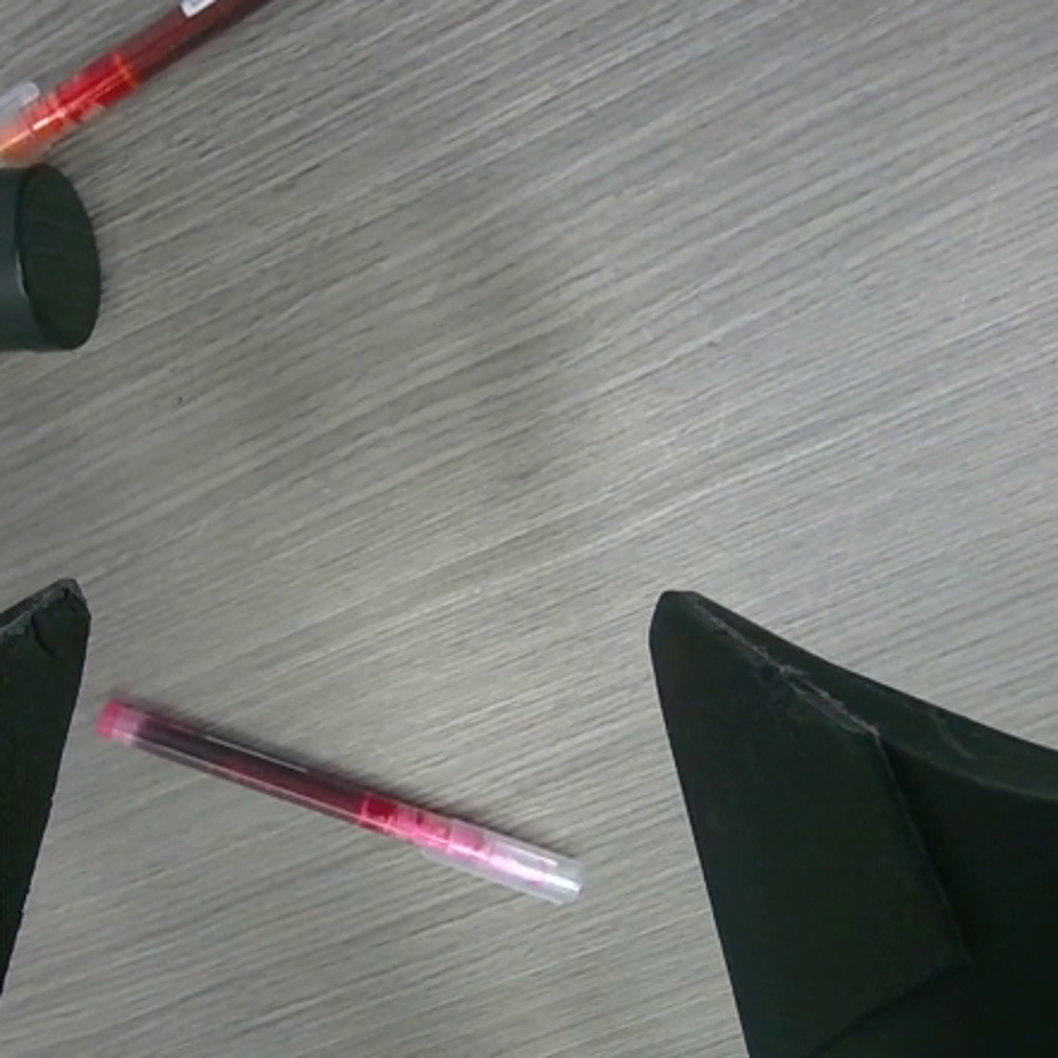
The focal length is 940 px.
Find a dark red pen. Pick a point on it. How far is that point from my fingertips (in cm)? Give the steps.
Where the fingertips would meet: at (378, 604), depth ≈ 14.9 cm
Dark red pen: at (448, 841), depth ≈ 26.0 cm
Forward = object depth - fingertip depth = 26.0 - 14.9 = 11.1 cm
Right of the fingertips ≈ 1.7 cm
Down from the fingertips ≈ 7.9 cm
Distance = √(forward² + right² + down²) = √(11.1² + 1.7² + 7.9²) = 13.7 cm
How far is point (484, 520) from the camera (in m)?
0.243
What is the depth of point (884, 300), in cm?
22.5
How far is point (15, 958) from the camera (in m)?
0.286
